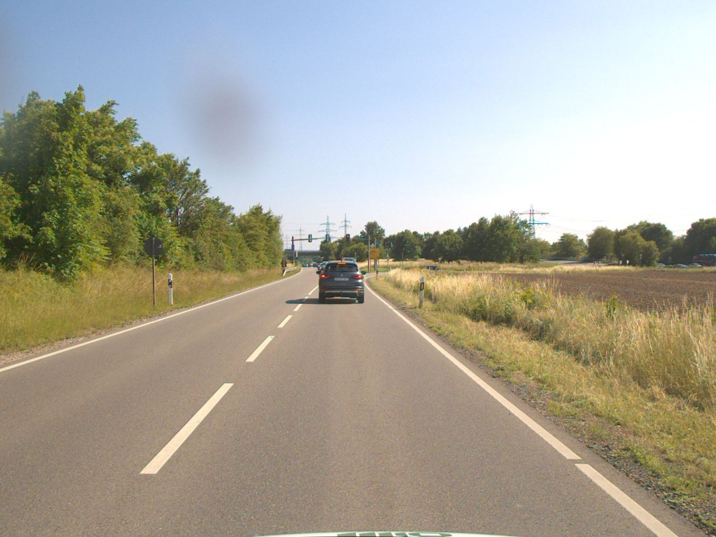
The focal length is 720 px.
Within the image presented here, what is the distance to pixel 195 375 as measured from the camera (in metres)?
9.78

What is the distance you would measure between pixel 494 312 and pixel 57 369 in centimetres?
1285

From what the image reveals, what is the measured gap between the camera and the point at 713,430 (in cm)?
692

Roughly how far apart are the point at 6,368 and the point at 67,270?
14.4 meters

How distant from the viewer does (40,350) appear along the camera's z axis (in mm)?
12633

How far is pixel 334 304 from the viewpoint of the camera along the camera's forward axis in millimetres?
26149

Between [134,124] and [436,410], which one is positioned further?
[134,124]

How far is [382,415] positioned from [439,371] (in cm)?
315

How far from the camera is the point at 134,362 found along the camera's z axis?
35.9 ft

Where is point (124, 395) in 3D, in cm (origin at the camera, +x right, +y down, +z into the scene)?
(-267, 138, 828)

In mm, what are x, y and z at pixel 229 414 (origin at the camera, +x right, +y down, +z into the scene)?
(-1293, 1409, 7305)

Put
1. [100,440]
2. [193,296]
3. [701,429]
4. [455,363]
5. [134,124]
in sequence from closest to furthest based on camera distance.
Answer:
1. [100,440]
2. [701,429]
3. [455,363]
4. [193,296]
5. [134,124]

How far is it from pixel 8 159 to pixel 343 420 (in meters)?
26.3

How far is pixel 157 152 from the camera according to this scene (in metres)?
38.6

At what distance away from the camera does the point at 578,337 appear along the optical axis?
13.8m

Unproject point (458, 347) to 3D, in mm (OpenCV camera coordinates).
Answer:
(1856, 1403, 13387)

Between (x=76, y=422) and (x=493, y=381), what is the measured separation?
535 cm

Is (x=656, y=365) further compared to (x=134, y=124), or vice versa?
(x=134, y=124)

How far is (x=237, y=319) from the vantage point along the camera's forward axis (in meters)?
19.3

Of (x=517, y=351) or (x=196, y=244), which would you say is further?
(x=196, y=244)

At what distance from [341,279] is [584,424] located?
20.6 metres

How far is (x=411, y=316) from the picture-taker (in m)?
21.4

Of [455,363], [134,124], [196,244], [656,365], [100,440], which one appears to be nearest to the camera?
[100,440]
